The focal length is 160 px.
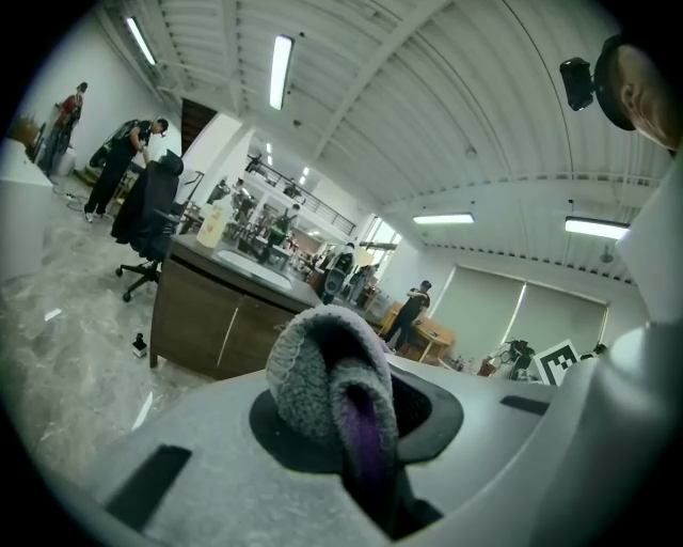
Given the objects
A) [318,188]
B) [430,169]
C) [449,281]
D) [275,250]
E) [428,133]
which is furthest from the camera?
[318,188]

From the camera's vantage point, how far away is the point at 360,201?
368.4 cm

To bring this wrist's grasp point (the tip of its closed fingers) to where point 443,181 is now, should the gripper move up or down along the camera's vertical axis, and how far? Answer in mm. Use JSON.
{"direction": "up", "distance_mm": 1510}

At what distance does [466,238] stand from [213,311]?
14.113 feet

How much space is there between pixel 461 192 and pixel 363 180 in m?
2.062

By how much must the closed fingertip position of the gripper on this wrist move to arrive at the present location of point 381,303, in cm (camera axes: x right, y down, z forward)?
(100.7, 85.9, 467.6)

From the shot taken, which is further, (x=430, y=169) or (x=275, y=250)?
(x=275, y=250)

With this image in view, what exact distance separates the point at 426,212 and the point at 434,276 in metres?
1.991

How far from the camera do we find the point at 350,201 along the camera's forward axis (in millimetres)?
5691

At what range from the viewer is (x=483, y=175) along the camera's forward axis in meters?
1.552

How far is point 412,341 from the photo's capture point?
10.557 ft

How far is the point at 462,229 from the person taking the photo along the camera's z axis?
9.681 feet

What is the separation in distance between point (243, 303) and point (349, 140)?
2.939 meters

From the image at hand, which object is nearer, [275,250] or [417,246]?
[275,250]

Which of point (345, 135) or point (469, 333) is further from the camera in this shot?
point (469, 333)

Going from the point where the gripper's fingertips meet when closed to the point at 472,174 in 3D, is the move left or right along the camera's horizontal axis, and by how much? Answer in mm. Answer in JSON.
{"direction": "right", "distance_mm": 1674}

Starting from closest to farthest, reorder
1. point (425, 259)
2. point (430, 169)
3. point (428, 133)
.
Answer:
point (428, 133), point (430, 169), point (425, 259)

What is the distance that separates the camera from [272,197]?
17.417 feet

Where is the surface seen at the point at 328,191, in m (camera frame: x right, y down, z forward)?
(-0.710, -2.948, 5.408)

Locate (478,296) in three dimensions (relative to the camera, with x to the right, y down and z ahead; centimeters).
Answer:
(307.6, 53.4, 318.7)

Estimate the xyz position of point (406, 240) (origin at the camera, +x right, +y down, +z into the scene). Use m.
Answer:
(1.707, -0.970, 4.552)

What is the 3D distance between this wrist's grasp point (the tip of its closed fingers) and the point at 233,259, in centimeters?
100.2

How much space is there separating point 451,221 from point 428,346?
236.6cm

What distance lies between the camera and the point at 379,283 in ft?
18.922

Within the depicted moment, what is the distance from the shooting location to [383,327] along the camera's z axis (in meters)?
3.938

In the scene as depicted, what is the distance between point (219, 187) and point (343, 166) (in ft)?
9.431

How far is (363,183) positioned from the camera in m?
3.410
